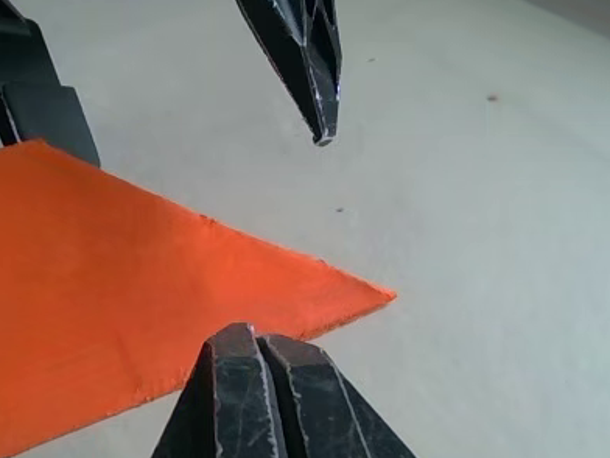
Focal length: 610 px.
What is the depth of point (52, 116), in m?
0.168
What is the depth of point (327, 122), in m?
0.132
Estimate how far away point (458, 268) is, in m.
0.173
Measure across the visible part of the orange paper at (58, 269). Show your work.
Physical size ≈ 7.0 cm
Edge pixels: (12, 147), (113, 413)
Size in pixels = √((113 - 12)² + (413 - 147)²) = 285 px
